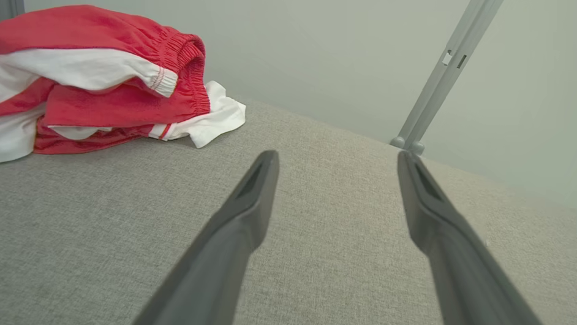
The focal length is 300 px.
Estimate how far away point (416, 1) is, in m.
0.62
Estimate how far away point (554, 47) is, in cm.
67.4
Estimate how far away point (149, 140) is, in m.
0.28
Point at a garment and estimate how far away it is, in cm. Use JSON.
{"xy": [71, 79], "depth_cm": 20.6}
